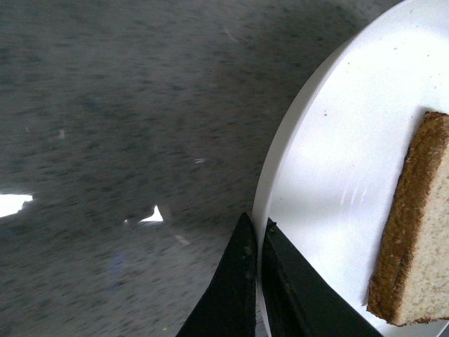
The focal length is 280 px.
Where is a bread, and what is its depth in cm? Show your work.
Position in the image: (414, 232)
Edges: (408, 149), (408, 323)
Apparent size = 323 - 149 = 174 px
True size ≈ 9.3 cm
Distance = focal length · true size / apparent size = 280 · 9.3 / 174 = 15.0 cm
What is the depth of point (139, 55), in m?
0.124
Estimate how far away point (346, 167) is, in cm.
13.0
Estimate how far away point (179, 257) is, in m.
0.144
